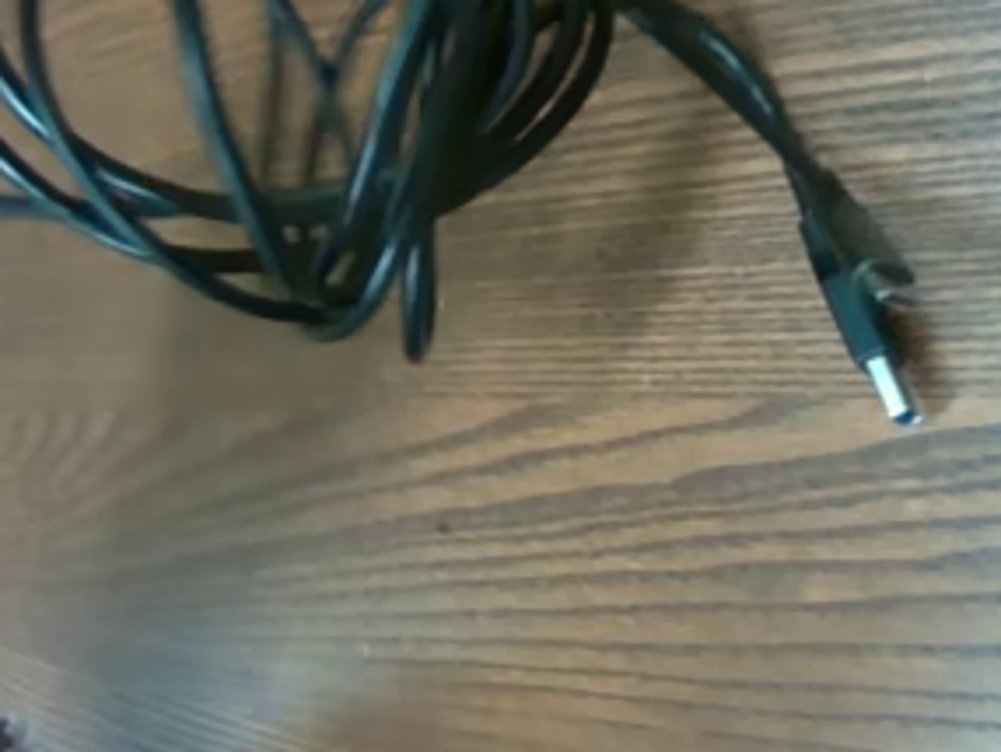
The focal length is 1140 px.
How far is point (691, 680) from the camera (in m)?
0.290
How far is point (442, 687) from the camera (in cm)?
35.3
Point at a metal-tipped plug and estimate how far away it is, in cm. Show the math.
Pixel: (862, 278)
Edges: (824, 175), (920, 415)
Apparent size = √((920 - 824)² + (415 - 175)²) = 258 px
True size ≈ 5.5 cm
Distance = focal length · true size / apparent size = 1140 · 5.5 / 258 = 24.3 cm
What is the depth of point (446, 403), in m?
0.333
